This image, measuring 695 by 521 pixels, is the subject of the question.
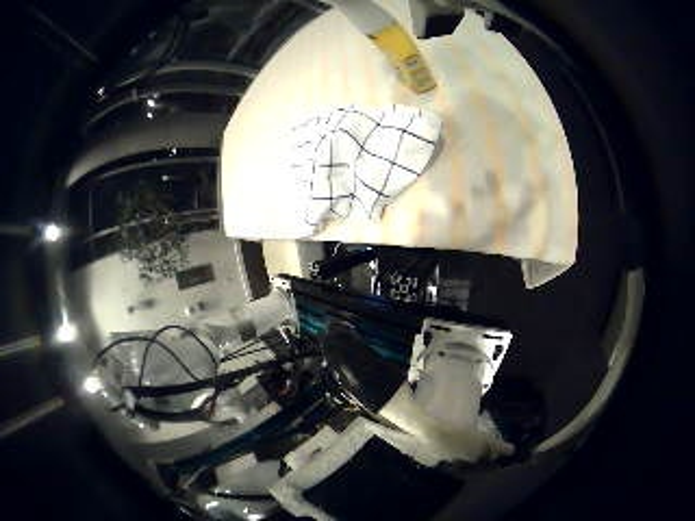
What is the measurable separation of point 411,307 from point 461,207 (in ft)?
0.590

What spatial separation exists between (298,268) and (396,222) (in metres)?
1.030

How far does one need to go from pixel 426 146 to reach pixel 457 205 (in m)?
0.097

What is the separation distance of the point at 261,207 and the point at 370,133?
1.728 feet

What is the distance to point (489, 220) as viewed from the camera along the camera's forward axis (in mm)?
187

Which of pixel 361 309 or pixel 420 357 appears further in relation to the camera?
pixel 361 309

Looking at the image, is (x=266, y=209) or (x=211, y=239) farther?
(x=211, y=239)

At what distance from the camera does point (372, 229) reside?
31.9 centimetres

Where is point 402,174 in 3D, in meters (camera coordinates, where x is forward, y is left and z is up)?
(0.237, -0.088, 0.130)

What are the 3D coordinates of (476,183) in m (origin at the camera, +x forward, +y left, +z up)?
(0.188, -0.188, 0.107)

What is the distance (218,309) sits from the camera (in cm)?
242.7

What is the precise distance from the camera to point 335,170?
0.250m

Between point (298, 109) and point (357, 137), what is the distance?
327mm

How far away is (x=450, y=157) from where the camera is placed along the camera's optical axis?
0.201m

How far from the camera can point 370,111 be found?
21.9cm

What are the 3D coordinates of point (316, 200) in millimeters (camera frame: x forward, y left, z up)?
(271, 53, 96)

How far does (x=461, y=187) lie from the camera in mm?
204

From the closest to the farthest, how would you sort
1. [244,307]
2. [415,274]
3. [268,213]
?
[415,274], [244,307], [268,213]

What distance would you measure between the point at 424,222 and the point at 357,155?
0.151m

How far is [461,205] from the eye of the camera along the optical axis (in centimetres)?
21.0

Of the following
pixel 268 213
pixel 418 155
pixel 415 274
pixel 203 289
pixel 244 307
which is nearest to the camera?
pixel 418 155

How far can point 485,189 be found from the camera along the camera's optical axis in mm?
182

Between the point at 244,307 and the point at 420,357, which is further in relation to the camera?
the point at 244,307
